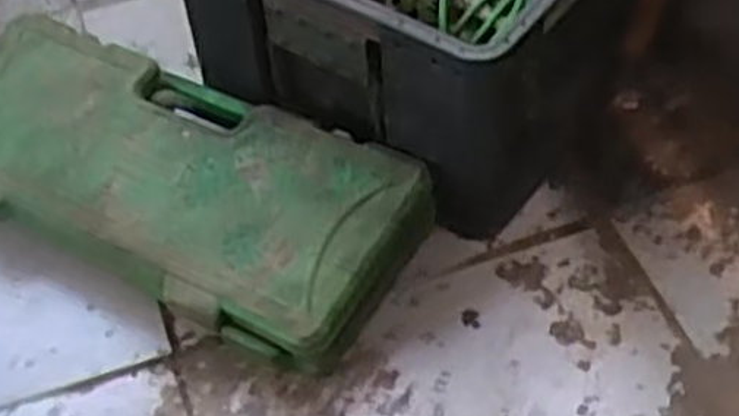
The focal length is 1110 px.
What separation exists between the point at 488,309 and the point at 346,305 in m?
0.131

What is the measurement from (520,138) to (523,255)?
108 millimetres

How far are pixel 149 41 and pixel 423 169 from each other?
39.3 cm

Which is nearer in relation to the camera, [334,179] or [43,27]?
[334,179]

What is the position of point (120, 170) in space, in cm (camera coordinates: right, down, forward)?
(-21.4, -3.2, 95.0)

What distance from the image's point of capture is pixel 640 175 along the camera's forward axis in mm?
1016

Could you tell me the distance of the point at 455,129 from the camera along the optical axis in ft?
3.029

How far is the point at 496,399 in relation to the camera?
2.892 ft

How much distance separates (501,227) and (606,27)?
0.206 meters

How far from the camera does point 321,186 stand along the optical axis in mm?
909

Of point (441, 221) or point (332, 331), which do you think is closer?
point (332, 331)

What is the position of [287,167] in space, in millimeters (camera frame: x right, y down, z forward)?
(-68, -33, 920)

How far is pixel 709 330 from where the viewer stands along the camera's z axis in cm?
90.9

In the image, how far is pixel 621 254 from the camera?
0.961 meters

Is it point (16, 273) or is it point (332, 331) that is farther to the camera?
point (16, 273)

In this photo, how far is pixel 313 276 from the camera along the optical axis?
88.5 centimetres

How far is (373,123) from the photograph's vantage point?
3.121 ft

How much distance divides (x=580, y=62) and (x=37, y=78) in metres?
0.488

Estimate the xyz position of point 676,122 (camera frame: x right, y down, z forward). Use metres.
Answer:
(0.292, -0.081, 1.059)

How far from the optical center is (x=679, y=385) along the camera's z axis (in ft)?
2.878

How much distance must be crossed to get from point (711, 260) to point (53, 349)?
0.569 metres
